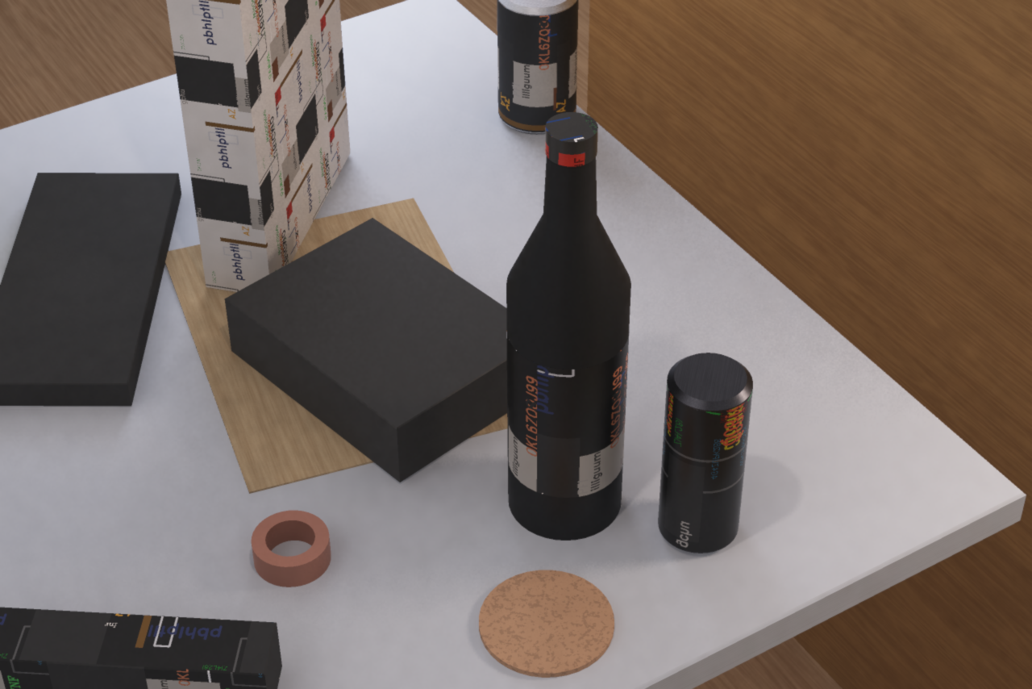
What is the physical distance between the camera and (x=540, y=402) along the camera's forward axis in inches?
47.17

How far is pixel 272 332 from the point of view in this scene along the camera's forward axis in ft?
4.435

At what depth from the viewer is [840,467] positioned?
1.324 metres

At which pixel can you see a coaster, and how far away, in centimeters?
[546, 624], 121.3 centimeters

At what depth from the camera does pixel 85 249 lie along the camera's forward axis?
57.99 inches

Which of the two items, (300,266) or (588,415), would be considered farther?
(300,266)

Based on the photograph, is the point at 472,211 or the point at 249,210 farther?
the point at 472,211

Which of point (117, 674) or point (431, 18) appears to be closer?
point (117, 674)

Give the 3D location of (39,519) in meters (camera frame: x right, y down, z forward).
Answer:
(-0.316, 0.116, 1.289)

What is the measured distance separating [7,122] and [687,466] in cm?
179.5

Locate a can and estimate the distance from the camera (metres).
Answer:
[704, 452], 1.199 metres

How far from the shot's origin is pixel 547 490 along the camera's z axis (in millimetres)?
1245

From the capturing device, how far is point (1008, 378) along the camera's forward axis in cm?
156.1

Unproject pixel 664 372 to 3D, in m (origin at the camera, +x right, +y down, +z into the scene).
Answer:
(0.107, 0.020, 1.398)

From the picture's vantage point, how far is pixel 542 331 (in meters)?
1.160

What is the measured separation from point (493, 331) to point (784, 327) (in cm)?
23.0

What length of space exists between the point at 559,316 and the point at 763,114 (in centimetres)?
64.2

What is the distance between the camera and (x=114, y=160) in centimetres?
159.8

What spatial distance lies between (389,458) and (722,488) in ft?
0.758
